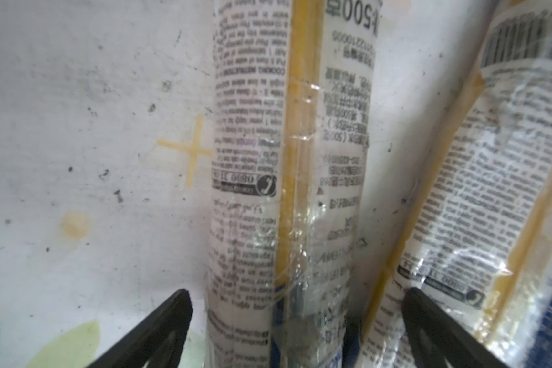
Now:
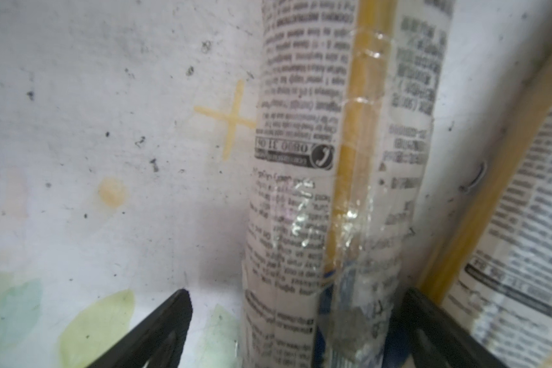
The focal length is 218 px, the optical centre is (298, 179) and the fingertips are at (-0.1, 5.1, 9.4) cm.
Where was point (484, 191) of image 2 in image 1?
[416, 203]
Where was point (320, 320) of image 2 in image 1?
[274, 332]
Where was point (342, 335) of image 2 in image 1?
[295, 344]
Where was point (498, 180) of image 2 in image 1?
[423, 193]
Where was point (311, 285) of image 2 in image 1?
[264, 300]
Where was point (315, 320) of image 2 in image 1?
[270, 332]
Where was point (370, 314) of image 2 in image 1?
[321, 321]
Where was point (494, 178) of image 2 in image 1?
[420, 192]
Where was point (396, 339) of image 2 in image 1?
[353, 343]
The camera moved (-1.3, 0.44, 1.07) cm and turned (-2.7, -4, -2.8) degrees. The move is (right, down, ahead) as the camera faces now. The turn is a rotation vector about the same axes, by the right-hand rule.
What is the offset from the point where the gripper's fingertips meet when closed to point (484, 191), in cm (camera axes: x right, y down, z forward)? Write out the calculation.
Match in image 1: (416, 203)
Lens distortion: small
Without the rotation = (416, 203) rotated by (2.7, 4, 2.8) degrees = (435, 200)
Disparity in x = 435 - 484 = -49 px
Pixels from centre = 435 - 298 = 137 px
Depth = (focal length · move right - pixels from centre · move ahead) / disparity = (218 · (-1.3) - 137 · 1.07) / (-49) = (-283.4 - 146.59) / (-49) = -429.99 / (-49) = 8.8 cm
Right of the camera = (x - centre x) · depth / focal length = (484 - 298) · 8.8 / 218 = 7.5 cm
Down from the camera = (y - centre y) · depth / focal length = (191 - 179) · 8.8 / 218 = 0.5 cm
Offset = (right, down, depth) - fingertips = (7.5, 0.5, 8.8) - (-0.1, 5.1, 9.4) = (7.6, -4.6, -0.6) cm
Between the fingers? no
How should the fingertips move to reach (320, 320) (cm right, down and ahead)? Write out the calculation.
Match in image 1: (274, 332)
Lens distortion: small
Without the rotation = (274, 332) rotated by (2.7, 4, 2.8) degrees = (283, 315)
Disparity in x = 283 - 320 = -37 px
Pixels from centre = 283 - 298 = -15 px
Depth = (focal length · move right - pixels from centre · move ahead) / disparity = (218 · (-1.3) - (-15) · 1.07) / (-37) = (-283.4 - (-16.05)) / (-37) = -267.35 / (-37) = 7.2 cm
Right of the camera ≈ 0.7 cm
Down from the camera ≈ 4.4 cm
Offset = (right, down, depth) - fingertips = (0.7, 4.4, 7.2) - (-0.1, 5.1, 9.4) = (0.8, -0.7, -2.2) cm
Between the fingers? maybe
